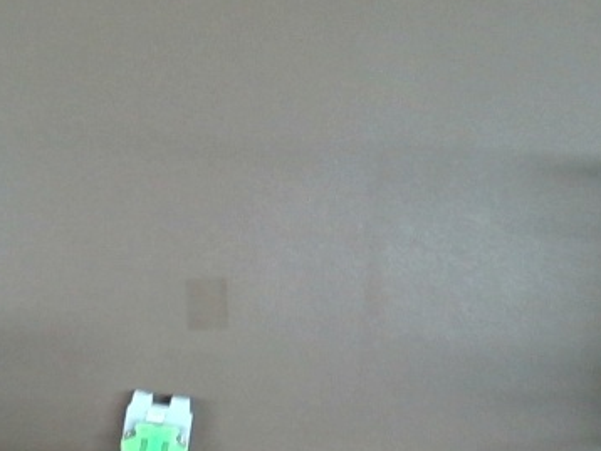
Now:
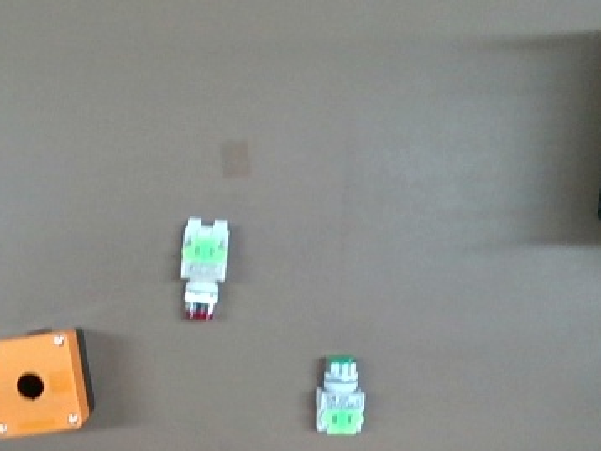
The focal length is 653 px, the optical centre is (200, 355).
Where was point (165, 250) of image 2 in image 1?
[98, 429]
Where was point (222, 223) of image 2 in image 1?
[182, 402]
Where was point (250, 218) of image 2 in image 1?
[224, 389]
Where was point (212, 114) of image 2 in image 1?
[176, 239]
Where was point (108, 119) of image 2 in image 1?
[23, 236]
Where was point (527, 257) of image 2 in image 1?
out of view
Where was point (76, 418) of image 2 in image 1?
out of view
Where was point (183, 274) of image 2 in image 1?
out of view
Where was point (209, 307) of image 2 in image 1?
out of view
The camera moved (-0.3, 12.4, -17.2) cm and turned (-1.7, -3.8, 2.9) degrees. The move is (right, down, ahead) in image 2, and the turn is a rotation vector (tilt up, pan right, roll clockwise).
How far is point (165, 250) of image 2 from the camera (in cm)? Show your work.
Match in image 1: (98, 429)
Lens distortion: small
Corrected for the turn = (98, 429) rotated by (1.7, 3.8, -2.9) degrees = (146, 413)
Shift in y = 413 - 250 = 163 px
Pixels from centre = 413 - 355 = 58 px
Depth = (focal length × move down - pixels from centre × move ahead) / shift = (653 × 12.4 - 58 × (-17.2)) / 163 = (8097.2 - (-997.6)) / 163 = 9094.8 / 163 = 55.8 cm
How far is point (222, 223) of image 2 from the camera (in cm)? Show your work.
Match in image 1: (182, 402)
Lens distortion: small
Corrected for the turn = (182, 402) rotated by (1.7, 3.8, -2.9) degrees = (227, 382)
Shift in y = 382 - 223 = 159 px
Pixels from centre = 382 - 355 = 27 px
Depth = (focal length × move down - pixels from centre × move ahead) / shift = (653 × 12.4 - 27 × (-17.2)) / 159 = (8097.2 - (-464.4)) / 159 = 8561.6 / 159 = 53.8 cm
